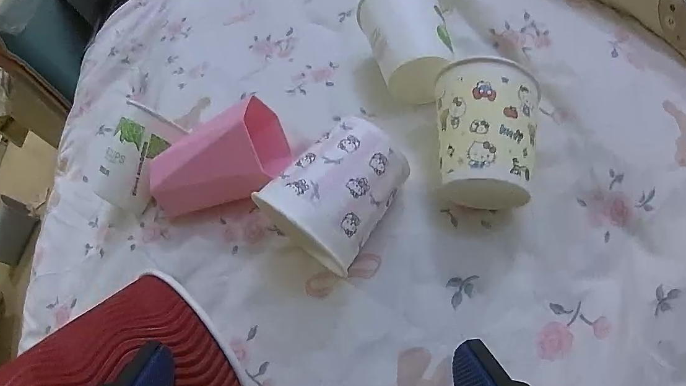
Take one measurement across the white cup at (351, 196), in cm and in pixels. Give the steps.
True span ≈ 5.4 cm
Endpoints: (299, 157), (380, 219)
Apparent span = √((380 − 299)² + (219 − 157)²) = 102 px
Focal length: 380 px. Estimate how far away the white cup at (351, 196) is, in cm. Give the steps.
Depth = focal length × true span / apparent span = 380 × 5.4 / 102 = 20.1 cm
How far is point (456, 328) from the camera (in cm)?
19.2
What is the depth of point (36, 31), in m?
0.406
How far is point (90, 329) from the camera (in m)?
0.118
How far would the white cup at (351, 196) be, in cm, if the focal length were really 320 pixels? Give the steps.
Depth = focal length × true span / apparent span = 320 × 5.4 / 102 = 16.9 cm
